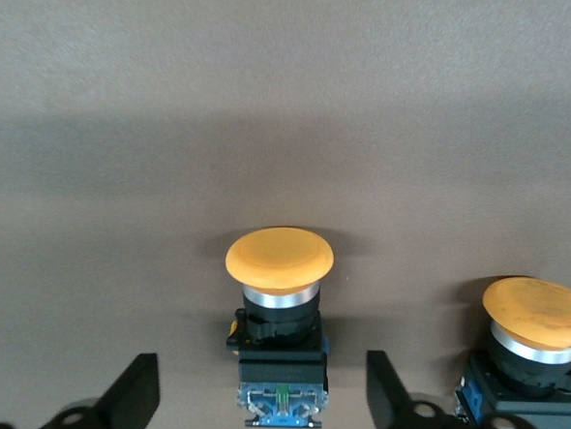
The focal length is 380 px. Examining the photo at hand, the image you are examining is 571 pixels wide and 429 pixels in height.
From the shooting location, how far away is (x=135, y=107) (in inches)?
5.47

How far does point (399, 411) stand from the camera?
11.2cm

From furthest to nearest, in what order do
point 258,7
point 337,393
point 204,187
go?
point 337,393
point 204,187
point 258,7

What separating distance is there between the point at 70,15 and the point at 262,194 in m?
0.091

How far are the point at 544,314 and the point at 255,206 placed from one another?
114 millimetres

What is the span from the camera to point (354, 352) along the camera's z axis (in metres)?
0.170

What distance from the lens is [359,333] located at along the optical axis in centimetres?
16.6

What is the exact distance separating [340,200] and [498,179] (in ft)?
0.198

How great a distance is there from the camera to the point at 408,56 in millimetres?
129

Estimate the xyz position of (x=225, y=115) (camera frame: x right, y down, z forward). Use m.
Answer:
(-0.022, -0.036, 0.138)

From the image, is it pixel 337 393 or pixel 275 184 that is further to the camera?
pixel 337 393

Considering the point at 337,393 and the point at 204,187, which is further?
the point at 337,393

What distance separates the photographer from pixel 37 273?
16.3 cm

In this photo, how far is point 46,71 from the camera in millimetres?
136

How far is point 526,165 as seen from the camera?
139 mm

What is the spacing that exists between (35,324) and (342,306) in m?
0.141

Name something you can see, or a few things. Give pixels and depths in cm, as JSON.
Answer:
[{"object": "yellow button", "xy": [280, 312], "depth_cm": 13.4}]

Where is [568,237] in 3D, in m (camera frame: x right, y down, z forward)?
(0.113, 0.009, 0.148)
